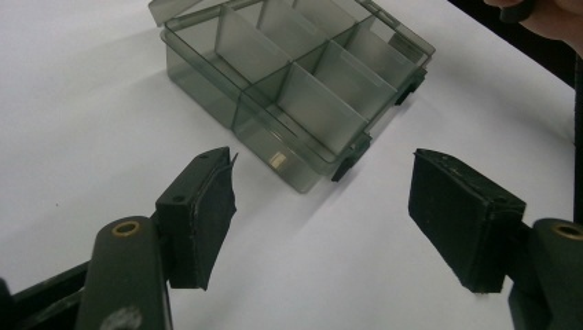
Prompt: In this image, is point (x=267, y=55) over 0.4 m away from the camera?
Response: No.

